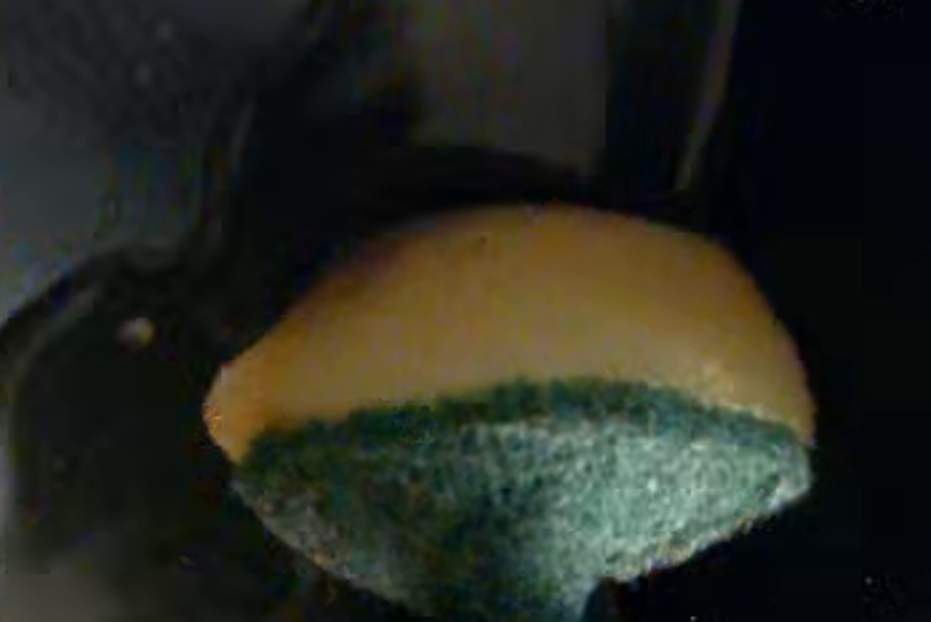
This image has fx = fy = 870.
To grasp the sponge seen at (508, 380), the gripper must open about 5 centimetres.
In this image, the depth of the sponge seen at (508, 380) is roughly 7 centimetres.
